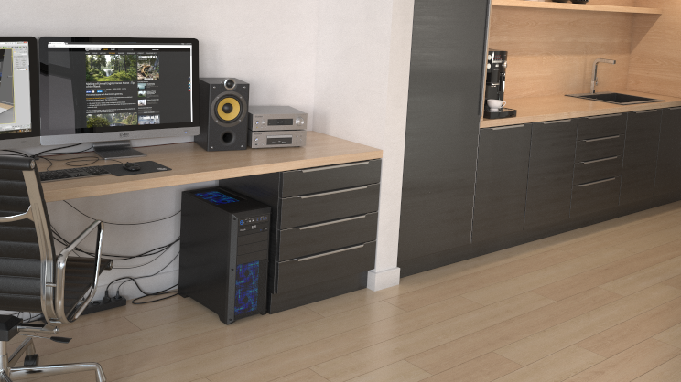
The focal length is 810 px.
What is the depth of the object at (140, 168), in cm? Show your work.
Edge pixels: (107, 171), (162, 164)
Actual size ~ 23.7 cm
Apparent size = sqrt((162 - 107)**2 + (171 - 164)**2) = 55 px
Depth = focal length * actual size / apparent size = 810 * 23.7 / 55 = 349.0 cm
